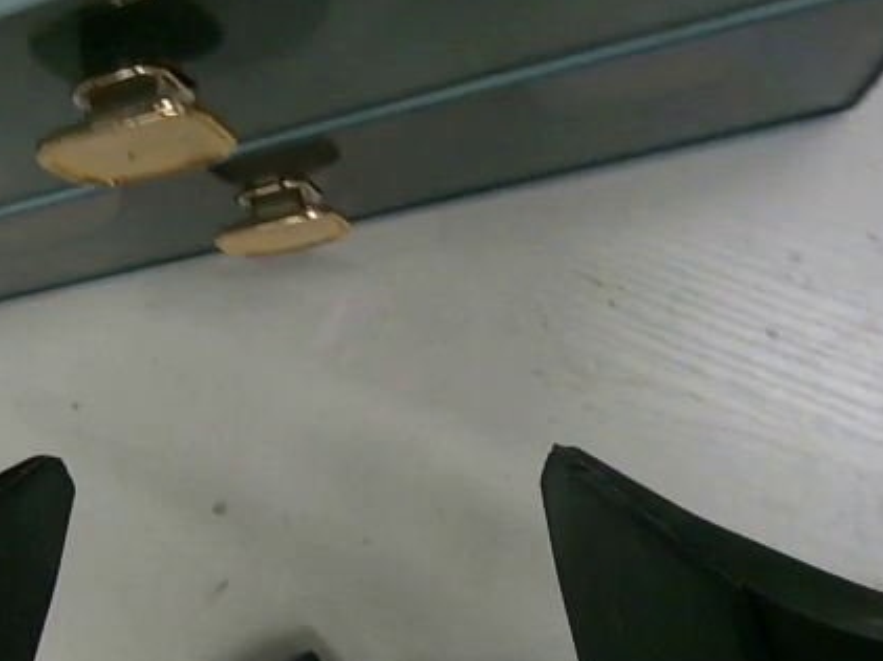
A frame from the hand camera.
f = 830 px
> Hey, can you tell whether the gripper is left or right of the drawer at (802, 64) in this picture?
left
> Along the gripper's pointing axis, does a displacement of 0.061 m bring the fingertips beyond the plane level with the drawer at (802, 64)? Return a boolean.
false
